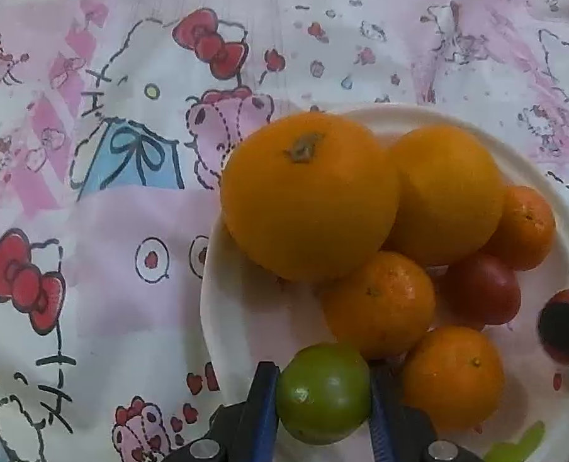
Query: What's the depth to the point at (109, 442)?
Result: About 12.4 centimeters
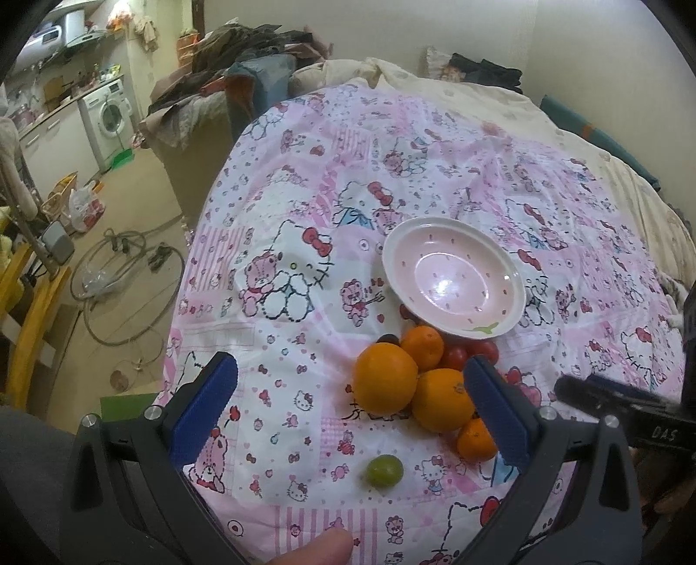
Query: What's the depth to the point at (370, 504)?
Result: About 16.0 centimeters
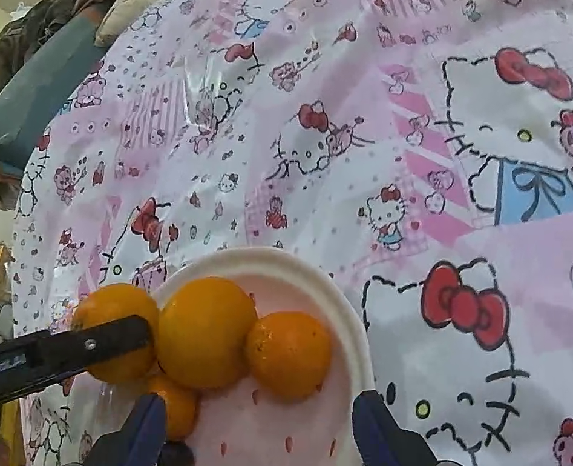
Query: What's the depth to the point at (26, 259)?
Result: About 40.3 centimeters
